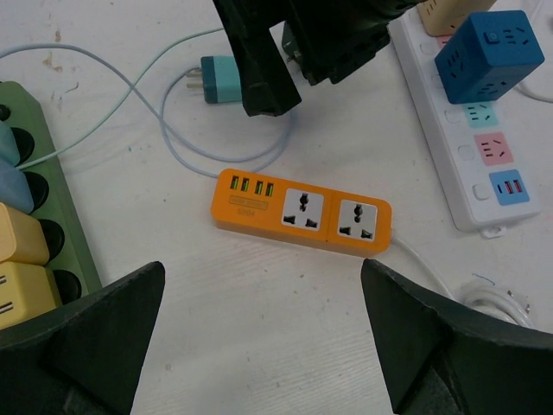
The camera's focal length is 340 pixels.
Input: Estimate the real-world distance between the orange power strip near column 256, row 205 and the plug near column 219, row 73. Measure in inches.
Output: distance from the orange power strip near column 256, row 205 to the plug near column 219, row 73 is roughly 5.5 inches
Input: how wide the orange power strip is, in inches?
Output: Edge to edge, the orange power strip spans 2.1 inches.
Input: Figure out the length of the orange power strip. Measure in inches.
Output: Measured along its longest side, the orange power strip is about 6.1 inches.
